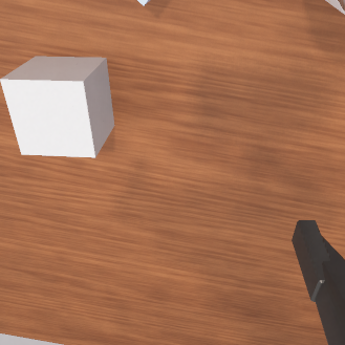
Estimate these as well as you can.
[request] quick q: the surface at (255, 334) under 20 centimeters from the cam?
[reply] no
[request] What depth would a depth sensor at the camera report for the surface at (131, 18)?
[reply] 28.9 centimeters
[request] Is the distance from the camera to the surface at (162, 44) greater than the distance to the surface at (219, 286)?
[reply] no
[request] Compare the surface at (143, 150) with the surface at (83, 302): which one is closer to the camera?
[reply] the surface at (143, 150)
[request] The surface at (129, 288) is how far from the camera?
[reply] 44.8 centimeters
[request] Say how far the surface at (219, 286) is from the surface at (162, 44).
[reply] 27.0 centimeters
